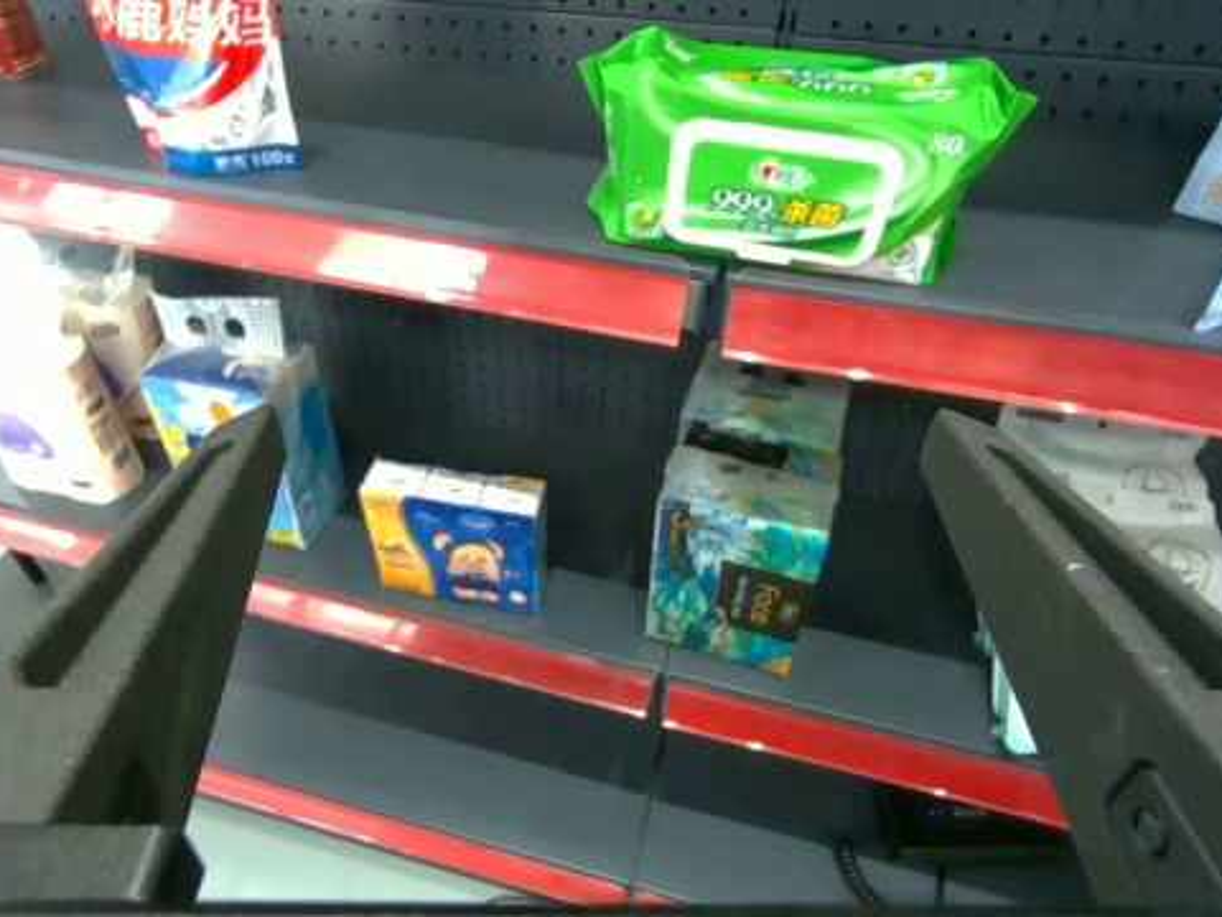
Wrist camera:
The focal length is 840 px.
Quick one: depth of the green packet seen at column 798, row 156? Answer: Approximately 0.422m.
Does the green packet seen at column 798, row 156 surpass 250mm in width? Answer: No
